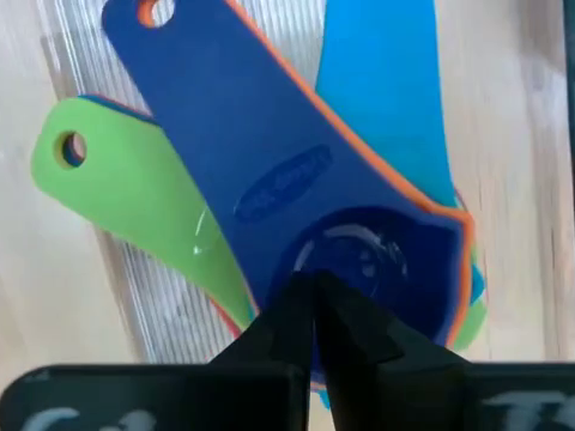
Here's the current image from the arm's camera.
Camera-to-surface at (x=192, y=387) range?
Around 3.5 cm.
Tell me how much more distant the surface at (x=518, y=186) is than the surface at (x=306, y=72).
By about 2.7 cm.
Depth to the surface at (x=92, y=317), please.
Estimated at 16.9 cm.
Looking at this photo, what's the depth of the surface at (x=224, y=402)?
3.5 cm from the camera.
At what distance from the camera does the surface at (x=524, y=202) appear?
Depth: 19.7 cm.
